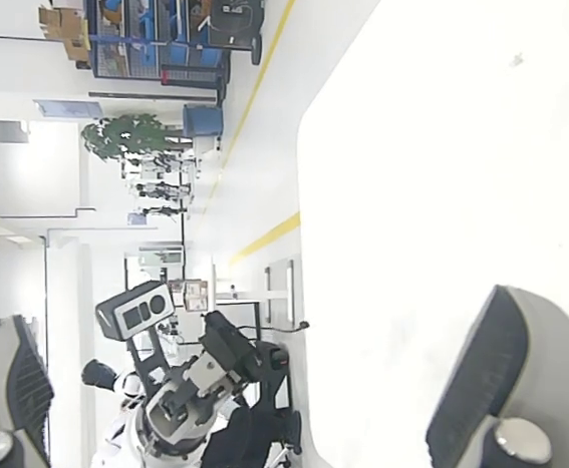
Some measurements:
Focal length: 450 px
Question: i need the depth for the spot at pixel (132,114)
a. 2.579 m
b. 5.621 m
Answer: b.

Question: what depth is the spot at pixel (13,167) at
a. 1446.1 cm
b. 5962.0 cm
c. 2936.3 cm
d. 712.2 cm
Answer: d.

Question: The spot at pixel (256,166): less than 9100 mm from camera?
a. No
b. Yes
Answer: b.

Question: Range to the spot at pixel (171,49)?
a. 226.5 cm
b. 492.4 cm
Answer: b.

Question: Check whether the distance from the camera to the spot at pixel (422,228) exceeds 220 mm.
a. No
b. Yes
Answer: b.

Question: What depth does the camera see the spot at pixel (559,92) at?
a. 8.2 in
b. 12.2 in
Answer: b.

